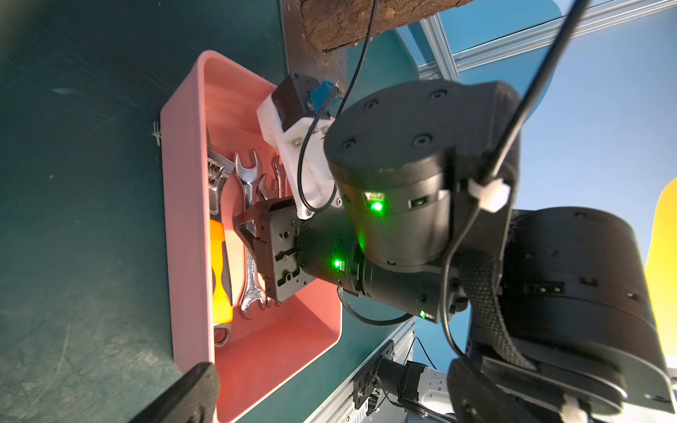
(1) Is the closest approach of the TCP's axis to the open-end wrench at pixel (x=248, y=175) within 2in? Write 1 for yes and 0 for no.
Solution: 0
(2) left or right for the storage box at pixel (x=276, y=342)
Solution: It's left for the storage box at pixel (x=276, y=342).
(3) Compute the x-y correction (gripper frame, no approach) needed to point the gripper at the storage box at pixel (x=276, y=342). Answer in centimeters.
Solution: Shift 6.4cm to the left and 13.8cm down.
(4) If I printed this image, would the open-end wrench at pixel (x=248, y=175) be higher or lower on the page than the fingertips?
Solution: The open-end wrench at pixel (x=248, y=175) is higher in the image.
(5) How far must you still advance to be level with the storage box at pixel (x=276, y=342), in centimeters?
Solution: About 10.9cm, forward only.
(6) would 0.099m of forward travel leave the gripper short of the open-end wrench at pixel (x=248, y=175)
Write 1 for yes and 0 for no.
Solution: 1
